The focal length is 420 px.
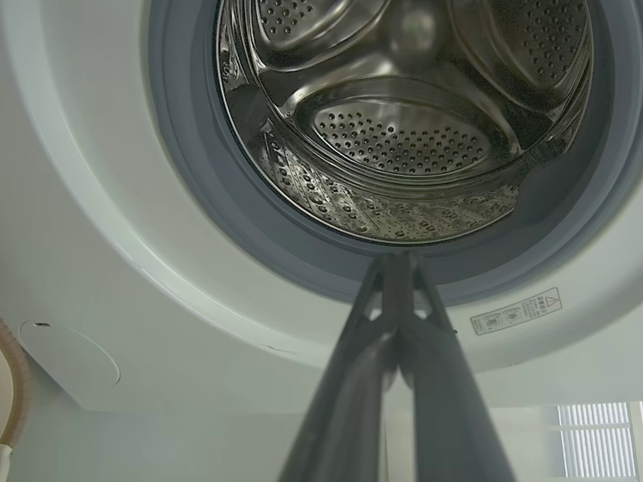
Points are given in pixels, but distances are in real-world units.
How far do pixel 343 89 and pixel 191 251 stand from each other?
403 mm

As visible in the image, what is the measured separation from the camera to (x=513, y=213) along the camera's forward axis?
0.364 m

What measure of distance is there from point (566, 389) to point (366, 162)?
496 mm

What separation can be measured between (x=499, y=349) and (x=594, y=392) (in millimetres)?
105

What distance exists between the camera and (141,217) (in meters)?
0.393

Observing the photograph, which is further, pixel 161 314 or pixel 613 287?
pixel 161 314

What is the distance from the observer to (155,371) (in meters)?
0.495

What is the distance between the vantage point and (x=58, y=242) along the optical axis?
1.331 feet

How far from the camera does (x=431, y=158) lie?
2.353 feet

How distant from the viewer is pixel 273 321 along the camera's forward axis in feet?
1.419

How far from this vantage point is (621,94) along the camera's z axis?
0.779 feet

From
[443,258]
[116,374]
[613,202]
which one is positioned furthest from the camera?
[116,374]

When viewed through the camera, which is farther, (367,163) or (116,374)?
(367,163)

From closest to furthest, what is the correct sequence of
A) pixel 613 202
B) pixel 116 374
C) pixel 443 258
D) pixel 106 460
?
1. pixel 613 202
2. pixel 443 258
3. pixel 116 374
4. pixel 106 460

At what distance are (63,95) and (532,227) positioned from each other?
372mm

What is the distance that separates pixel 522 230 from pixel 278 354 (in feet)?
0.857

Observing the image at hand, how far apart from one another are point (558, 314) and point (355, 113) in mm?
475

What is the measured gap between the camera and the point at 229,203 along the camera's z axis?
0.364 meters

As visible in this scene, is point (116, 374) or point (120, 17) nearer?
point (120, 17)

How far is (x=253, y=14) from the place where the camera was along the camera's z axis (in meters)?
0.652

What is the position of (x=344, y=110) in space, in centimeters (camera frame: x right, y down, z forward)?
(3.8, -21.5, 70.4)

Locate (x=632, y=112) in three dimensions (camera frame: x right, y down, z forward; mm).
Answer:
(200, -84, 241)

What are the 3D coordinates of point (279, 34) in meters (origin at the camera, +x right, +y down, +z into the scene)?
(-0.062, -0.312, 0.659)
